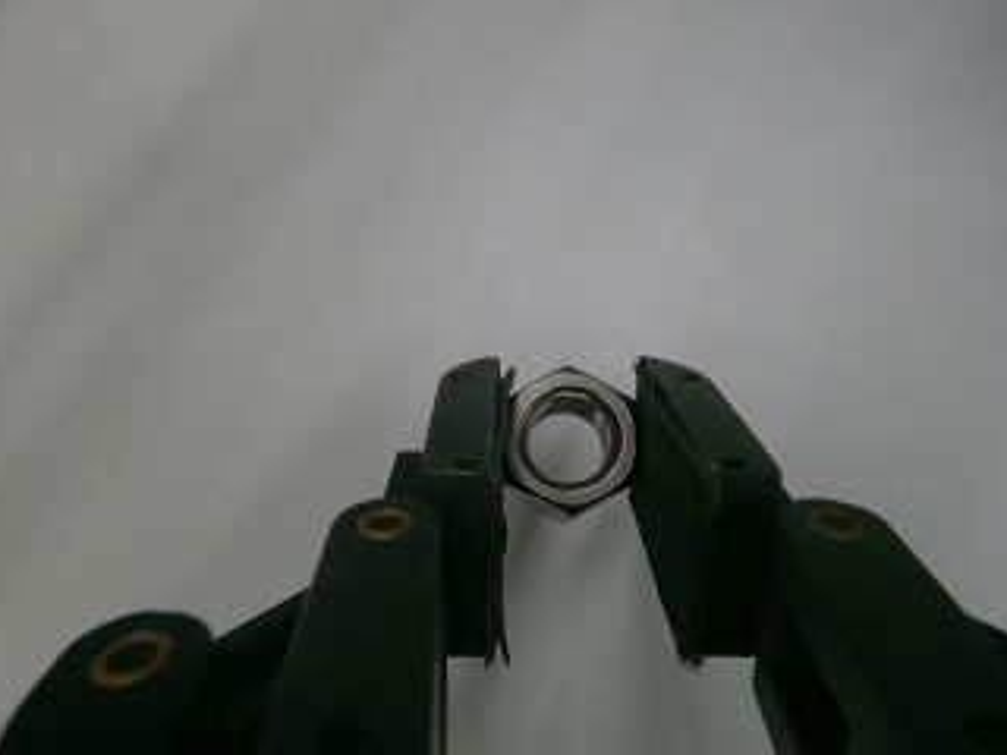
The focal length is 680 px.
**If I'm looking through this camera, how far away is the small steel hex nut at 564,391 in centimetres?**
9.7 cm

**How wide does the small steel hex nut at 564,391 measure in centimetres?**
1.9 cm

